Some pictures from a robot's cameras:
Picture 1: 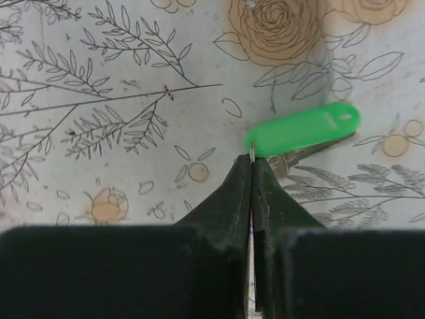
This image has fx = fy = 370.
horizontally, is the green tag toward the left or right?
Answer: right
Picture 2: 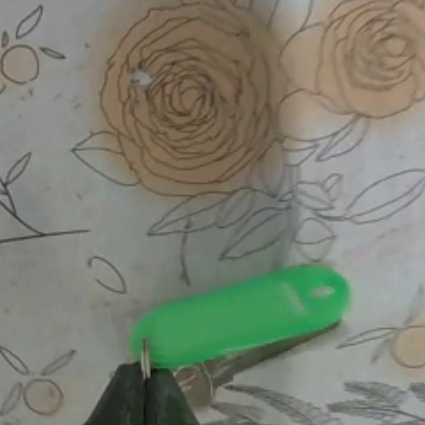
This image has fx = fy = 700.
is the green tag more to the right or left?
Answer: right
